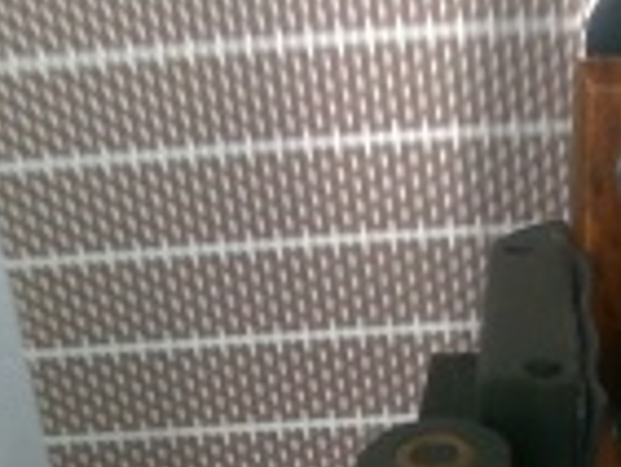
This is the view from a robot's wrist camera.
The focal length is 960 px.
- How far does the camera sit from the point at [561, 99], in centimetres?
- Its depth is about 11.7 cm.
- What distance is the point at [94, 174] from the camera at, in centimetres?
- The depth is 13.4 cm.
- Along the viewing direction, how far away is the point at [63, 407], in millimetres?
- It's 145 mm away.
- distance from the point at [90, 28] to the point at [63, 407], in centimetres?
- roughly 5.3 cm
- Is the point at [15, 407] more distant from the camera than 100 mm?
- Yes
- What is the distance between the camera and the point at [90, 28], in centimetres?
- Looks like 12.9 cm.
